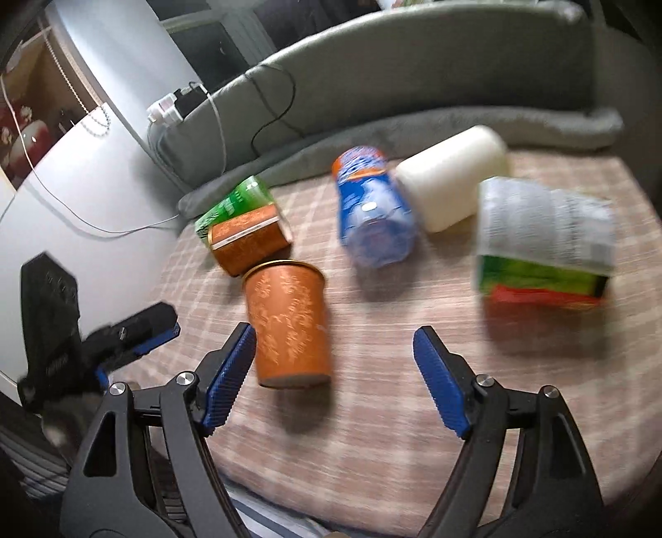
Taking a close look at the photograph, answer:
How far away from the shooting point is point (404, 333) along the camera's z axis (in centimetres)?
18.0

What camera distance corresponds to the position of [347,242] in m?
0.199

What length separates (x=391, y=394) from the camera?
15.6cm

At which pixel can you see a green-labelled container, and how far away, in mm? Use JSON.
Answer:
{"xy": [545, 244], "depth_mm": 99}

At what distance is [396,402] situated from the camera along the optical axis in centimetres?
15.1

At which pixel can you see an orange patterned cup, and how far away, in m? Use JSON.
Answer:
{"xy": [289, 326], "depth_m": 0.160}

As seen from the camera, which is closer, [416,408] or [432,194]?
[416,408]

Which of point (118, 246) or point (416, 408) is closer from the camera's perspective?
point (416, 408)

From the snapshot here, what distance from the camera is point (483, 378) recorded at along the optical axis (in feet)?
0.232

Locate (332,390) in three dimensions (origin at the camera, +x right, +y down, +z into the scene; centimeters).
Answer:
(0.0, 9.8, 17.5)

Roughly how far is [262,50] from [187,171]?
2.508 feet

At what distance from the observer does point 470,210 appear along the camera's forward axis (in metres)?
0.189

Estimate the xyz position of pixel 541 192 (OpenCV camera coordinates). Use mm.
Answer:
(120, -40, 105)

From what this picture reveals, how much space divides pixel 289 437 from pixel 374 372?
0.086m

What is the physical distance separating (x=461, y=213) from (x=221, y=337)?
272 mm

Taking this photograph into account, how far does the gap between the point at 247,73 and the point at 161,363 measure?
44.2 cm

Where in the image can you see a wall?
(83,186)

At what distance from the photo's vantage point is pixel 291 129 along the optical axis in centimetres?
36.1

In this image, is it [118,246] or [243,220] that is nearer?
[243,220]

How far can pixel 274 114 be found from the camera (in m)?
0.341
